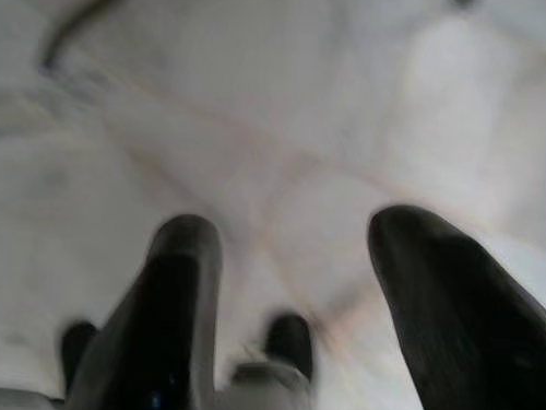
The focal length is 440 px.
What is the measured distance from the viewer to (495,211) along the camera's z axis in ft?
2.03

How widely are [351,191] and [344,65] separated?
182 mm

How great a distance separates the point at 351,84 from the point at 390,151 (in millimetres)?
110

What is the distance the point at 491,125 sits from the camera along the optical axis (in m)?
0.62

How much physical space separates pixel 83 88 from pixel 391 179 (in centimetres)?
53.8

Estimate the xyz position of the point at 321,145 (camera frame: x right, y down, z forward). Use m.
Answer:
(0.068, -0.084, 0.634)

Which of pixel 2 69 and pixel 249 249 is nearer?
pixel 249 249

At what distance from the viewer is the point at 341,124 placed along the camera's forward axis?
63.4cm

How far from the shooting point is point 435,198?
0.62 meters

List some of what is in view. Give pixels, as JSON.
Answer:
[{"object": "pale marble floor", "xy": [226, 94]}]

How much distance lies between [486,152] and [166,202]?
45.6cm

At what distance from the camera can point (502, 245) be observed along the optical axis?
617mm

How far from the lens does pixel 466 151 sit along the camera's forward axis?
62.3 centimetres

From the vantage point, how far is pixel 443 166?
0.62 meters

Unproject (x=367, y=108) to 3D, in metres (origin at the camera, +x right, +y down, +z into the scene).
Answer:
(0.132, -0.135, 0.633)

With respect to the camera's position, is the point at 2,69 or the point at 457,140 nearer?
the point at 457,140

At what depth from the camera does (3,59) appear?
807mm
